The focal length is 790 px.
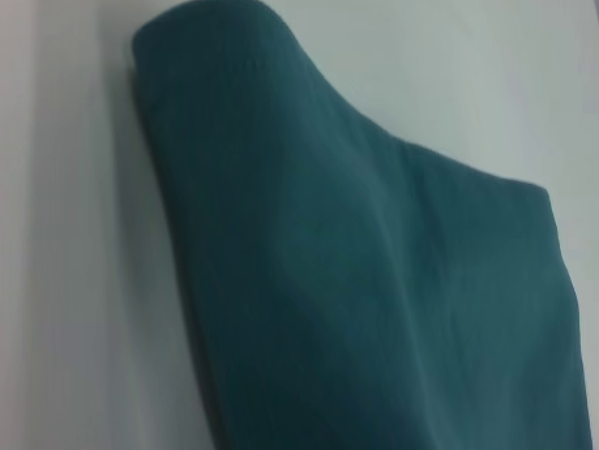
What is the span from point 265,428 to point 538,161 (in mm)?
419

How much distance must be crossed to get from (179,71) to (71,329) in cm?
7.5

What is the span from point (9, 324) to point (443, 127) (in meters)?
0.30

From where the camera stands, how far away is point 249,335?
0.20 meters

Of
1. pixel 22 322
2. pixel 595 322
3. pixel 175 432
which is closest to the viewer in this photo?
pixel 22 322

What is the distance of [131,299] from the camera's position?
193 mm

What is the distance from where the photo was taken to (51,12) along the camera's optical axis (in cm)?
19.6

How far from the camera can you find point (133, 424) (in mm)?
185

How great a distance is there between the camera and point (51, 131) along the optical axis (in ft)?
0.61

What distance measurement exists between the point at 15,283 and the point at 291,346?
68 mm

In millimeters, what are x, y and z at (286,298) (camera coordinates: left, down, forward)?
(3, 18, 198)

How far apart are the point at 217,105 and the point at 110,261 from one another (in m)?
0.05

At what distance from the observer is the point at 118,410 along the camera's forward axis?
18.1 centimetres

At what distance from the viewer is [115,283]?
0.622ft

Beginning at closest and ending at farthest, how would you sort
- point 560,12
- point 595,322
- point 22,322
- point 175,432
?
1. point 22,322
2. point 175,432
3. point 595,322
4. point 560,12

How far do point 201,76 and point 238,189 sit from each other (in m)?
0.03

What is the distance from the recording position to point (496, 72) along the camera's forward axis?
0.54m

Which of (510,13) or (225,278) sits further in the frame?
(510,13)

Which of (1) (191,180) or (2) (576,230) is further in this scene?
(2) (576,230)

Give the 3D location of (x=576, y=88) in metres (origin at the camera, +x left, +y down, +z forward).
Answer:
(-0.258, -0.128, 0.754)

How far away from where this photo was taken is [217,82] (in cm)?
20.8

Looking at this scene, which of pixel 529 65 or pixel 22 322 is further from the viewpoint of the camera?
pixel 529 65

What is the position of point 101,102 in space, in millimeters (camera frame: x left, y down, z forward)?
(51, -31, 203)
